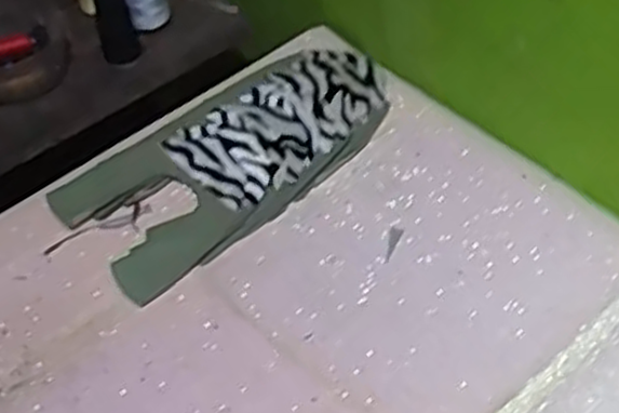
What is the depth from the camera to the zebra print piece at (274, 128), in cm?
78.9
